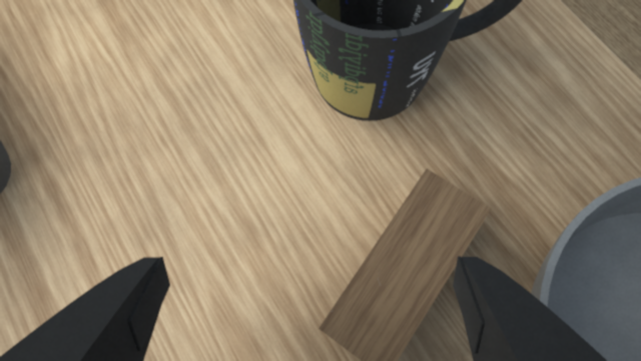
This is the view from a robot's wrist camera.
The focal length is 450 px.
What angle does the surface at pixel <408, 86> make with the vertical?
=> 4 deg
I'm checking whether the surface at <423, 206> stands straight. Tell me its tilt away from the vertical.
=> 90 deg
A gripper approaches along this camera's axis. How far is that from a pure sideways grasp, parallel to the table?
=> 73 deg
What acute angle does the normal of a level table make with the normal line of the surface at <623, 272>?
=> 0 deg
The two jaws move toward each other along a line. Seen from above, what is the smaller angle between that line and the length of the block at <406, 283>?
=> 55 deg
